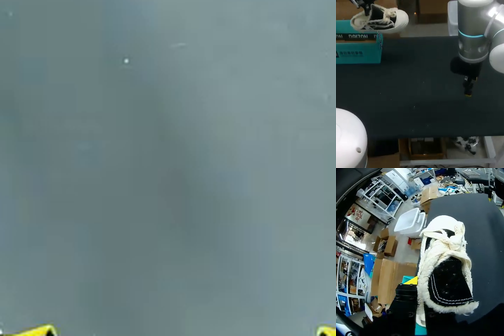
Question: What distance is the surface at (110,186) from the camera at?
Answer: approximately 23.7 cm

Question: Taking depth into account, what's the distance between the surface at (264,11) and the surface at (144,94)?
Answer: approximately 10.6 cm

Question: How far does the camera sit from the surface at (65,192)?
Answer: approximately 23.5 cm

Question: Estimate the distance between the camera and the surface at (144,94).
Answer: approximately 23.6 cm

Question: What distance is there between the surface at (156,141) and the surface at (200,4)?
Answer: approximately 10.1 cm

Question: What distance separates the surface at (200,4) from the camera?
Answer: approximately 23.6 cm

